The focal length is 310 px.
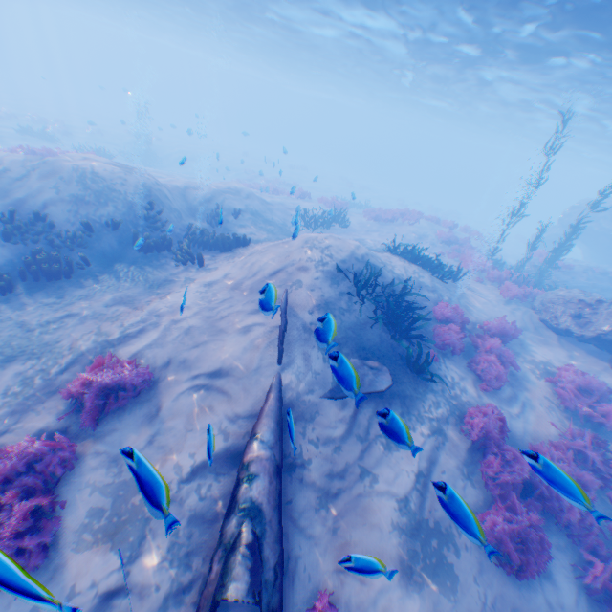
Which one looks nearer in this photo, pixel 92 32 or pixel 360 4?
pixel 360 4

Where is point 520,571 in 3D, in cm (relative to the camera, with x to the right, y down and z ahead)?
(404, 499, 576)

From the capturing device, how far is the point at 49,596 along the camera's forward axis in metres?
1.33

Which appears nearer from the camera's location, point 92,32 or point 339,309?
point 339,309

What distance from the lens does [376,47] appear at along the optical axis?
77.8 feet

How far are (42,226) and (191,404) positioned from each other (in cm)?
818

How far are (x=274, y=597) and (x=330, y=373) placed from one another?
395cm

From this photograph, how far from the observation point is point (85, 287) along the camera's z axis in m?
9.00

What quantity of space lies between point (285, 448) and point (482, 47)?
79.2 feet

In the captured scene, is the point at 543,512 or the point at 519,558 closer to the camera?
the point at 519,558

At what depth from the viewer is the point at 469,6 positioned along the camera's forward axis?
1395 cm

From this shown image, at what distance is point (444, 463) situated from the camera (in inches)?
261

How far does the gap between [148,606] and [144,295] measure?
6.87m

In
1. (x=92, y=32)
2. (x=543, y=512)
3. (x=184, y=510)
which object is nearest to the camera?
(x=184, y=510)

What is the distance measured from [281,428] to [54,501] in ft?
12.3

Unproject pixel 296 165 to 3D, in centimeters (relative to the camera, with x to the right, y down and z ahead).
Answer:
(-158, -2444, 5338)

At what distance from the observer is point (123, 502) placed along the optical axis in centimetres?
501

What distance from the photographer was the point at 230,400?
20.9ft

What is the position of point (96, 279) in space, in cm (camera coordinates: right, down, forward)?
(-646, -81, 941)

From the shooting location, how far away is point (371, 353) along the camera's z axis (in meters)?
8.07

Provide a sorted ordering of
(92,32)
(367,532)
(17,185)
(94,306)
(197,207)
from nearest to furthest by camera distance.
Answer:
(367,532) → (94,306) → (17,185) → (197,207) → (92,32)

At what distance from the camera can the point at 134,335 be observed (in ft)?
24.4

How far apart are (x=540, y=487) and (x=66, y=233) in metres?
14.8
